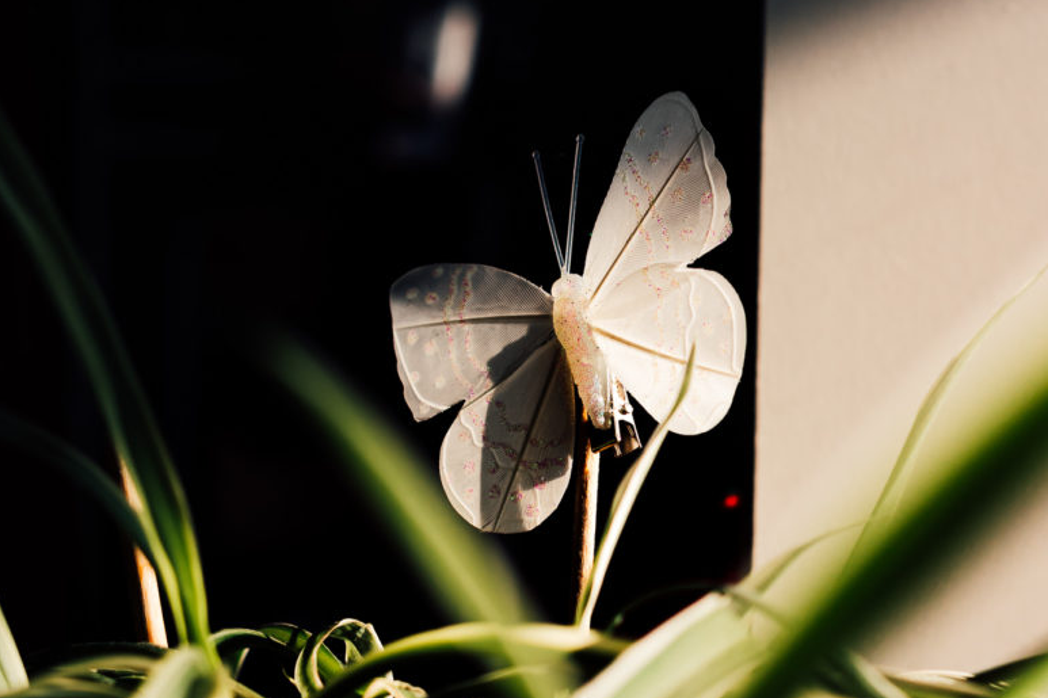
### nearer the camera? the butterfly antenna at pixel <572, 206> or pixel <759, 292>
The butterfly antenna at pixel <572, 206> is nearer.

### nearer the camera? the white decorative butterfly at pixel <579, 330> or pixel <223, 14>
The white decorative butterfly at pixel <579, 330> is nearer.

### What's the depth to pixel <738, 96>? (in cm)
It's about 30.5 centimetres away.

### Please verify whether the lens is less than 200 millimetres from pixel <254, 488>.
no

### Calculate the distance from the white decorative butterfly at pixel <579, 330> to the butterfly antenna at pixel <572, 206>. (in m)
My estimate is 0.036 metres.

